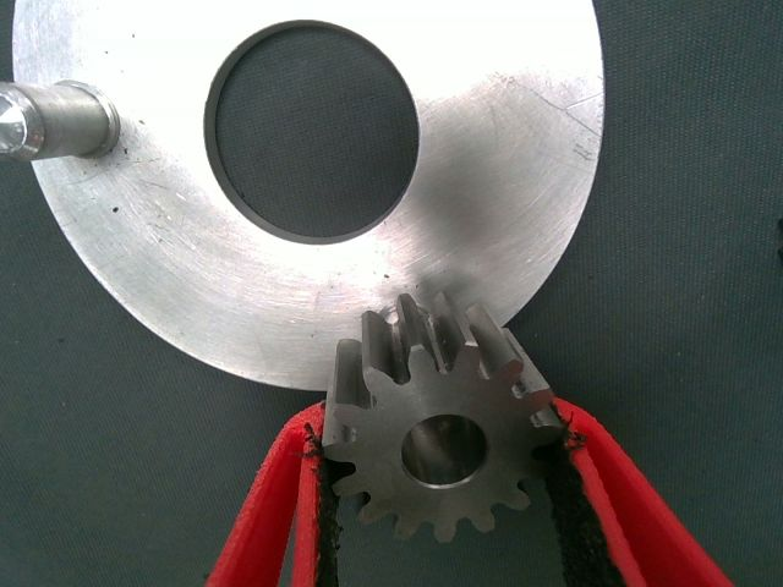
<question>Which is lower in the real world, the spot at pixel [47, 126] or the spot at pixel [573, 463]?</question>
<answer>the spot at pixel [47, 126]</answer>
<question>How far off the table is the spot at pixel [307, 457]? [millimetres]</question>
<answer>61 mm</answer>
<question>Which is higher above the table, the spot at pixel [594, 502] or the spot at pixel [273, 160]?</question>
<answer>the spot at pixel [594, 502]</answer>
